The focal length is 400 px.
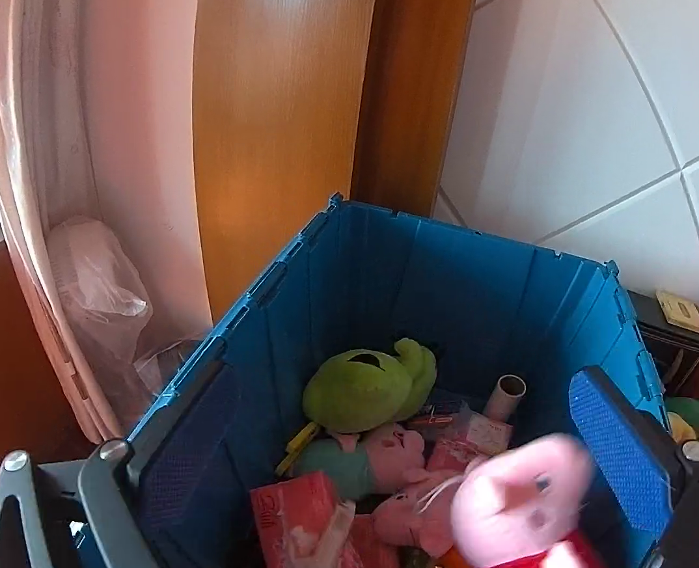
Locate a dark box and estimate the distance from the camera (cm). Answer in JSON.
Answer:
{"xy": [670, 351], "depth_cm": 54.7}

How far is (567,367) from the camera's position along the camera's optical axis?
0.490 meters

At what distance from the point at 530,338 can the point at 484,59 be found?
1.493ft

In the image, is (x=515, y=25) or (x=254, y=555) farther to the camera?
(x=515, y=25)

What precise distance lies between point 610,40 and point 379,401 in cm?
64.4

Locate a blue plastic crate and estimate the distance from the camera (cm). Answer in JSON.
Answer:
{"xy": [466, 279], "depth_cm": 55.4}

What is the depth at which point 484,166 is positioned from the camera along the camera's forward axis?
0.648 metres

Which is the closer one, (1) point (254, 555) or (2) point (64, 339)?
(1) point (254, 555)

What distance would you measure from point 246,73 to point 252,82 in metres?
0.018

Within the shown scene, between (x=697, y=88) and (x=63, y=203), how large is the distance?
5.389 feet

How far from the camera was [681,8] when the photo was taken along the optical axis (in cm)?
35.4

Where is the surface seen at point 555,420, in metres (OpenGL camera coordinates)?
(0.273, -0.193, -0.470)

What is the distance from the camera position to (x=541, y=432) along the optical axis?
1.625 feet

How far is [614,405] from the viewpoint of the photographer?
0.080 m

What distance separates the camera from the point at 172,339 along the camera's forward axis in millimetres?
1360

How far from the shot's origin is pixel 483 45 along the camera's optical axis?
535 millimetres

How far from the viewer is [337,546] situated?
12.16 inches

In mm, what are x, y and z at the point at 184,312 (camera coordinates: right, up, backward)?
(-556, -103, -1265)

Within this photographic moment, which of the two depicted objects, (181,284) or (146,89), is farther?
(181,284)

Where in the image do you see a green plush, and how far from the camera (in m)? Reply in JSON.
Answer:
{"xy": [368, 388], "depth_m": 0.466}
